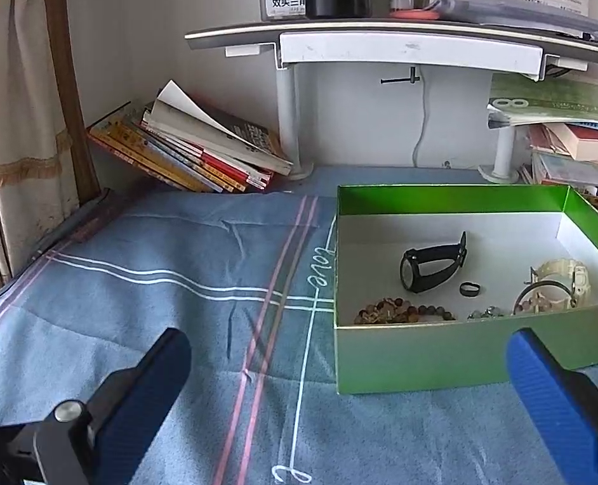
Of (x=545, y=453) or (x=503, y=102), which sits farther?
(x=503, y=102)

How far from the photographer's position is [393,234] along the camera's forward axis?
41.9 centimetres

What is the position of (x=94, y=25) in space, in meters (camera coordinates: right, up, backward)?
(-0.348, 0.342, -0.503)

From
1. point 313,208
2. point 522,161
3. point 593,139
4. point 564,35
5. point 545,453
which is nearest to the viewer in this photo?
point 545,453

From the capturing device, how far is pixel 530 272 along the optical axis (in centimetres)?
36.1

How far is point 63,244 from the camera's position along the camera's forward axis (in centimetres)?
48.4

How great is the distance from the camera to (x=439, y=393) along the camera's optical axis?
261 mm

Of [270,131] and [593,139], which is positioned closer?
[593,139]

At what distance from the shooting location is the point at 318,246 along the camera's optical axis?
1.451 ft

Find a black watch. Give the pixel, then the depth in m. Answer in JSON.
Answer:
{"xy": [433, 265], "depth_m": 0.384}

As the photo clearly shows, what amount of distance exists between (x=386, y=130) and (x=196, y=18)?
1.271 feet

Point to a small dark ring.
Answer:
(469,289)

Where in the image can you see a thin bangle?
(538, 293)

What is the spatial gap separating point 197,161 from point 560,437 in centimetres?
55.0

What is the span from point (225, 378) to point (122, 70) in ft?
1.916

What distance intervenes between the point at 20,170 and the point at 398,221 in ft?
1.553

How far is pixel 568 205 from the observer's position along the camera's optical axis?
1.222ft

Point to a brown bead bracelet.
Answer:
[401, 310]

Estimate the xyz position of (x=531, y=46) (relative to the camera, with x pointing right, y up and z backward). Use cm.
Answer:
(20.8, 17.9, -27.7)

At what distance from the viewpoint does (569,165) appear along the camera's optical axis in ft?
1.265

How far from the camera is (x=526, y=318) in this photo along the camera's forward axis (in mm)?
217

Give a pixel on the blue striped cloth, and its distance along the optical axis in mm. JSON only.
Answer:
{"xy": [169, 300], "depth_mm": 369}

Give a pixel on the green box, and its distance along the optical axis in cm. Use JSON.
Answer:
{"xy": [480, 357], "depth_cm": 24.0}
